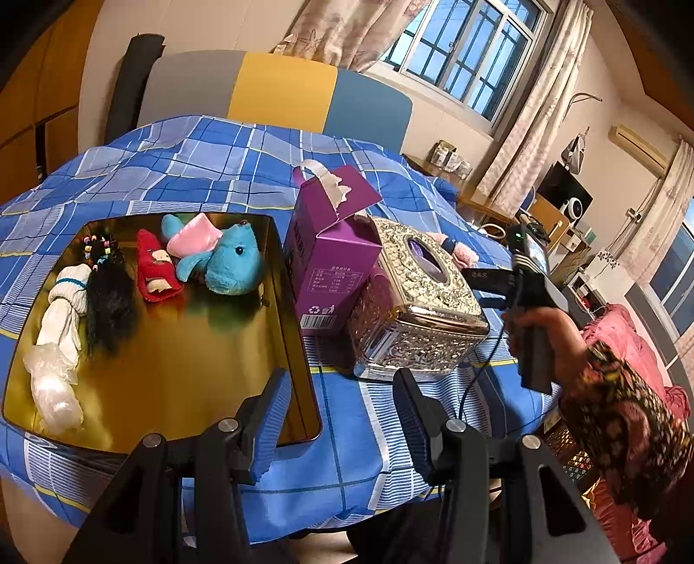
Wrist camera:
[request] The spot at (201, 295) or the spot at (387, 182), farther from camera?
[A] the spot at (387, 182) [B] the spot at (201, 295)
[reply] A
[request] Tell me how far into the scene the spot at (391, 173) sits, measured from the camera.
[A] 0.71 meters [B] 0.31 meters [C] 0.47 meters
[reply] A
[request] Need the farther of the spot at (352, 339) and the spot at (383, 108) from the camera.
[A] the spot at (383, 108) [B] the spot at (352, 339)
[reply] A
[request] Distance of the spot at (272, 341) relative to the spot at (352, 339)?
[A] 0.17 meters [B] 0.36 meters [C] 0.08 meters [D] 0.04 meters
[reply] C
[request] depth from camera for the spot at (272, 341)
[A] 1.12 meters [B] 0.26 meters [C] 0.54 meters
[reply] B
